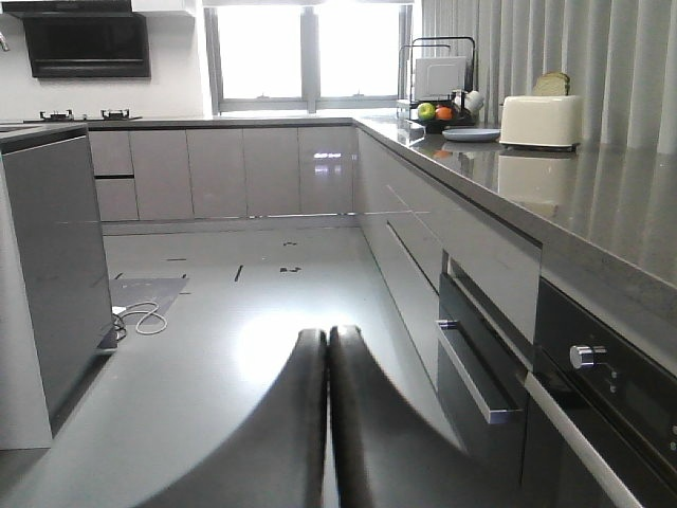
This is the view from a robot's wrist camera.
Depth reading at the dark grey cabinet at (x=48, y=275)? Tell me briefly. Somewhere near 1.59 m.
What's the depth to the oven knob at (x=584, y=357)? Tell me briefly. Roughly 0.71 m.
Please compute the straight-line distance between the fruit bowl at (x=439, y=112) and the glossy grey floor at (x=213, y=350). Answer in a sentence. It's about 1.36 m.
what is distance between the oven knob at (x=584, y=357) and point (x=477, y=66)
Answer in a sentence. That's roughly 2.47 m.
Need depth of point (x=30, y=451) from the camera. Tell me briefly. Roughly 1.53 m.
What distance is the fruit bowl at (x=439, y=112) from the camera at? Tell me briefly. Somewhere near 2.24 m.
